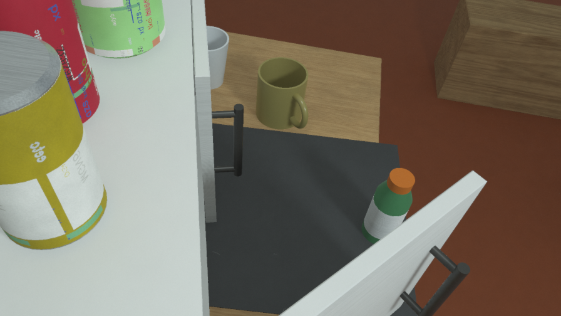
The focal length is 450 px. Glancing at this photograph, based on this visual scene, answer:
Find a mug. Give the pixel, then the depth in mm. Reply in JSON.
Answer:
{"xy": [282, 100], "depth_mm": 679}

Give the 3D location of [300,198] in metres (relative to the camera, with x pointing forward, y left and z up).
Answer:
(0.639, -0.028, -0.057)

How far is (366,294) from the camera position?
340mm

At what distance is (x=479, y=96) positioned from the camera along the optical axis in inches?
74.69

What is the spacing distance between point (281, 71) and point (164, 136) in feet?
1.32

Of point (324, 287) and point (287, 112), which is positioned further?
point (287, 112)

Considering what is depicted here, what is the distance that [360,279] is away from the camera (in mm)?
292

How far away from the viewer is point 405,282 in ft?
1.42

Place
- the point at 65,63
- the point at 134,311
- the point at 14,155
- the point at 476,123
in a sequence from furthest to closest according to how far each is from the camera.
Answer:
the point at 476,123, the point at 65,63, the point at 134,311, the point at 14,155

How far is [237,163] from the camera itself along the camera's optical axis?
0.55m

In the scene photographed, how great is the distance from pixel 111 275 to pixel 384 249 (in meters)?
0.18

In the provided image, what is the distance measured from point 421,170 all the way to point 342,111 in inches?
38.98

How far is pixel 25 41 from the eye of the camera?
0.23m

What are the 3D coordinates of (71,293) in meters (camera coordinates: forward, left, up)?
(0.270, 0.126, -0.082)

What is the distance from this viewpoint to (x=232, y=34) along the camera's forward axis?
0.89 meters

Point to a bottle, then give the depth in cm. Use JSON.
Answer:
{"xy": [389, 205], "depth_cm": 53.7}

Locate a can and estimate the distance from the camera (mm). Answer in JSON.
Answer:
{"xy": [43, 150], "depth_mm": 229}

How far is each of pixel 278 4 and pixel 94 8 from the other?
2.09m

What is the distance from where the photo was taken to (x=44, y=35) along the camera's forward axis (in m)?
0.29

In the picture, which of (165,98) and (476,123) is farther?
(476,123)
